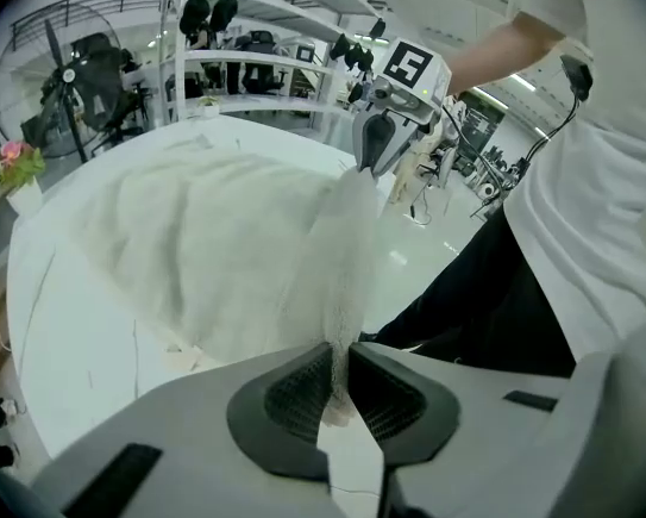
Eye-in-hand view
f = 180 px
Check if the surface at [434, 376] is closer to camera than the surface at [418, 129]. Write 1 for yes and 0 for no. 1
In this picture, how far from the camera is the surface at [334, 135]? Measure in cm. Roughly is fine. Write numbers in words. one hundred forty-nine centimetres
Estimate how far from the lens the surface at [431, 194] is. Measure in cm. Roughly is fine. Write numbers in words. two hundred thirty centimetres
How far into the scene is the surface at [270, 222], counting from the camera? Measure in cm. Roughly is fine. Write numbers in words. twenty-one centimetres
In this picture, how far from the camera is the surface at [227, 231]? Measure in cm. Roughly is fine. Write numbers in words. nineteen centimetres
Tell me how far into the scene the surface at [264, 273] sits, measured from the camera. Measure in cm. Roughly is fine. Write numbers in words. seventeen centimetres
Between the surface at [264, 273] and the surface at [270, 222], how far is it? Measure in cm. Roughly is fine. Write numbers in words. seven centimetres
